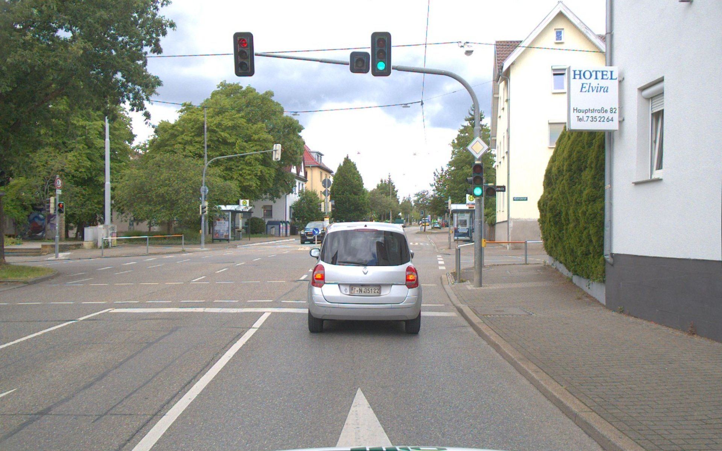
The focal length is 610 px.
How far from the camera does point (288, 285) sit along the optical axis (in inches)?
608

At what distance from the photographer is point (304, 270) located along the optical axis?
20643 millimetres

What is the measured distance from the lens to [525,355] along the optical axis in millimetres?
6957

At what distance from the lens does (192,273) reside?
65.8 feet

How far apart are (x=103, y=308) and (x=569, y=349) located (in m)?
8.54

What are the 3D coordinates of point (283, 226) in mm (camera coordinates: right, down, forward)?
(-8820, 504, 64357)

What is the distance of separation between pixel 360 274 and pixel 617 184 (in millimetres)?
5009

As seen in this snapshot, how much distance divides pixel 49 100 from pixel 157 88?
4700 mm

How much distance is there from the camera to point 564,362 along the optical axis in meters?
6.53

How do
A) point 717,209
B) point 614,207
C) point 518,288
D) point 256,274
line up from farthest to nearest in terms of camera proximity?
point 256,274 → point 518,288 → point 614,207 → point 717,209

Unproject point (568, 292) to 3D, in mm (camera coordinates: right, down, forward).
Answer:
(4312, 1454, 13003)

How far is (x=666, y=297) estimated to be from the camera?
879cm

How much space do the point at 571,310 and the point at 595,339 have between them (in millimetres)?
2879

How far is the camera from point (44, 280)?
17.8 meters

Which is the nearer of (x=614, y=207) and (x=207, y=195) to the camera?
(x=614, y=207)

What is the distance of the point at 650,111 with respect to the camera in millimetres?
9611

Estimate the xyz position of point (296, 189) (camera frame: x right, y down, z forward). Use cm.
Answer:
(-899, -393, 7759)

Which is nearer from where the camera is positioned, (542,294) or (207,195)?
(542,294)

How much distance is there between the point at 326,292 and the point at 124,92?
17.8 m

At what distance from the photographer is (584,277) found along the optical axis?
13.9m

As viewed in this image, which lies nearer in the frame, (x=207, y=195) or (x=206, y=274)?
(x=206, y=274)

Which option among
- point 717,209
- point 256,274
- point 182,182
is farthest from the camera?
point 182,182

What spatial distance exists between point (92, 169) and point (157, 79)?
3334 centimetres
